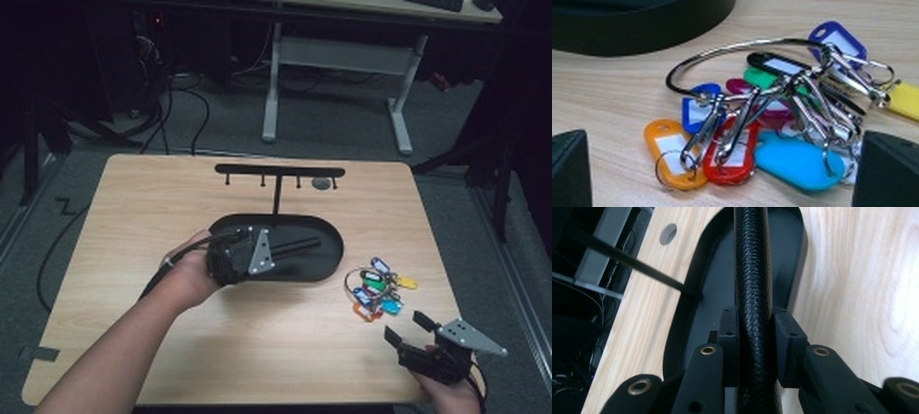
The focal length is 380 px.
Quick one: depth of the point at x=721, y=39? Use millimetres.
approximately 261 millimeters

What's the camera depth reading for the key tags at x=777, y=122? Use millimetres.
approximately 182 millimeters

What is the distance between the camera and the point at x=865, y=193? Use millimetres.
approximately 96 millimeters

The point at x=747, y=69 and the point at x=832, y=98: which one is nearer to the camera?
the point at x=832, y=98

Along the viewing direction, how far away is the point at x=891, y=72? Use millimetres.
approximately 205 millimeters

